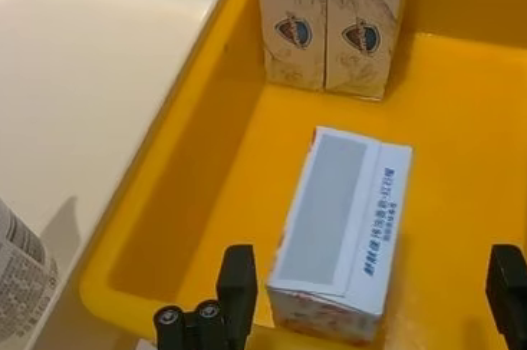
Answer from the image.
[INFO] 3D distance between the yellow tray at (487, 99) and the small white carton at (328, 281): 8.0 inches
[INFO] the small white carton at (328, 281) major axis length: 2.7 inches
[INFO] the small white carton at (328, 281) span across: 1.3 inches
